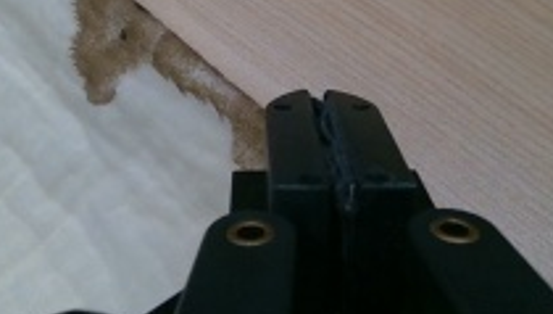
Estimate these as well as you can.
deeper of the point at (117, 104) and the point at (285, 220): point at (117, 104)
closer to camera (the point at (330, 286) vs the point at (535, 262)): point at (330, 286)
camera-to-point at (341, 56) distance (inches): 6.8
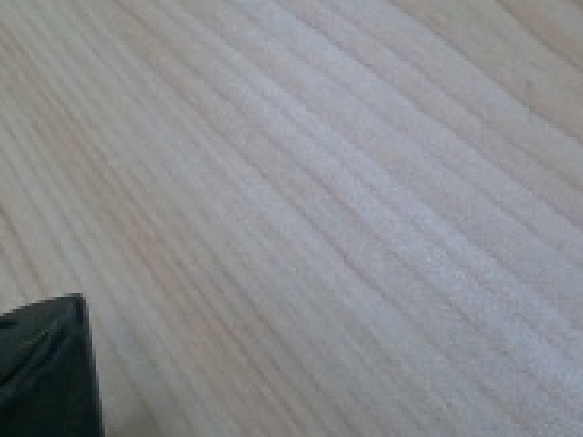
deeper of the point at (403, 419) and the point at (33, 231): point at (33, 231)
closer to camera (the point at (422, 186) vs the point at (103, 23)): point at (422, 186)
camera-to-point at (479, 295) distance (inches): 4.1
